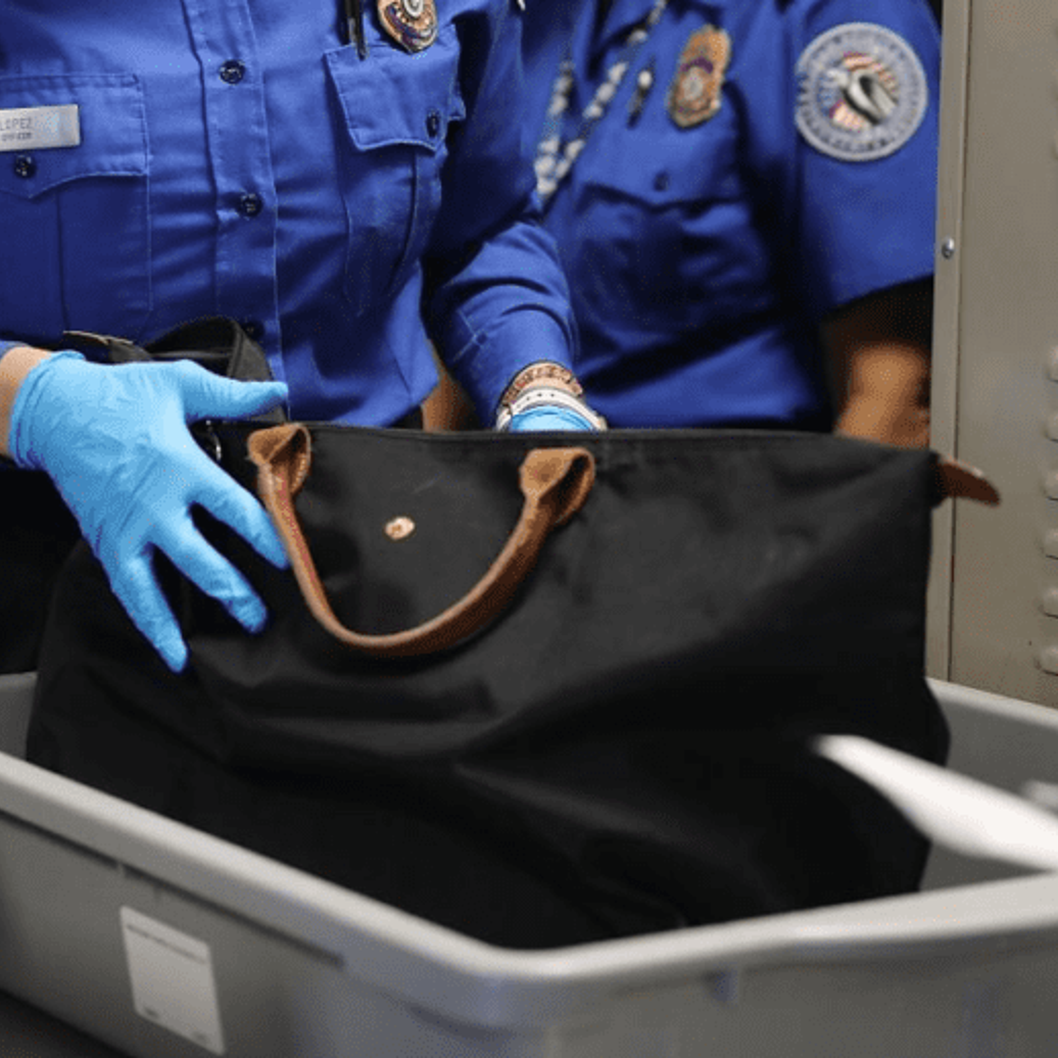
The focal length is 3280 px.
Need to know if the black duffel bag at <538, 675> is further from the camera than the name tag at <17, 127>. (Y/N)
N
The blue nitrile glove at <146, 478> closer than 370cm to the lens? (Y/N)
Y
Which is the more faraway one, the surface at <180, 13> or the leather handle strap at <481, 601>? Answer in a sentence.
Comparing how far the surface at <180, 13> and the leather handle strap at <481, 601> are from the camera, the farther is the surface at <180, 13>.
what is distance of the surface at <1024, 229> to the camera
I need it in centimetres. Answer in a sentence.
Measured from the camera, the surface at <1024, 229> is 178.7cm away.
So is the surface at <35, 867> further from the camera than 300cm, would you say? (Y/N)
N
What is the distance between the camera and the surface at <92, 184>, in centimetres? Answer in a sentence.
Measured from the camera, the surface at <92, 184> is 185.0cm away.
